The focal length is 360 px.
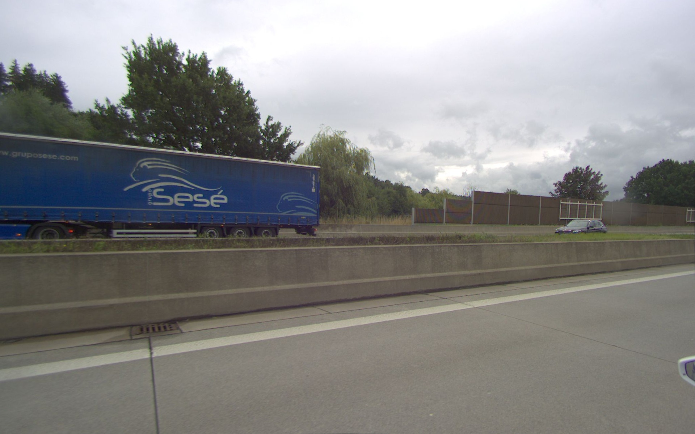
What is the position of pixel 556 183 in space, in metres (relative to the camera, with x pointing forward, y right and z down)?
(57.09, 33.04, -5.56)

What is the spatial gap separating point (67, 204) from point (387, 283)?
13484 mm

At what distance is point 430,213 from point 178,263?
1220 inches

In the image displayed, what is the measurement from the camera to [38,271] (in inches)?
177

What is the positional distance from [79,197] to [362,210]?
91.6 ft

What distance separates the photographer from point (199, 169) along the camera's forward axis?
642 inches

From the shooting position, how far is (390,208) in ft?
164

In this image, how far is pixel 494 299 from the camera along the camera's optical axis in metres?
6.70

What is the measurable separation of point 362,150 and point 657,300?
117 feet

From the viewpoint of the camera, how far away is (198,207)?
53.5 feet

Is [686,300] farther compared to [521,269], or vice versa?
[521,269]

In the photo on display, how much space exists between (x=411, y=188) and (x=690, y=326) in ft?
181

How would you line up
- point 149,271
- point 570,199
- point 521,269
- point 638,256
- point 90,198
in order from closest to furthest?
1. point 149,271
2. point 521,269
3. point 638,256
4. point 90,198
5. point 570,199

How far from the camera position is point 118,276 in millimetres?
4908

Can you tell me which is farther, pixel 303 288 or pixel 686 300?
pixel 686 300

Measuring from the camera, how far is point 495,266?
904 centimetres

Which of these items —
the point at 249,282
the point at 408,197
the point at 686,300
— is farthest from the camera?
the point at 408,197

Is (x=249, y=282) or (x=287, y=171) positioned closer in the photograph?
(x=249, y=282)

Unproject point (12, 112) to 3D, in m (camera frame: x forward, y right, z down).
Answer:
(26.04, -24.68, -7.54)

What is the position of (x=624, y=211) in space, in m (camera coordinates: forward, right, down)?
(55.51, 42.70, -1.25)

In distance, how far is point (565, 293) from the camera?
7.34 metres

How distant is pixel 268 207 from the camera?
1800cm

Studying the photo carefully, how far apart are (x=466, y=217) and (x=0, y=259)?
1443 inches
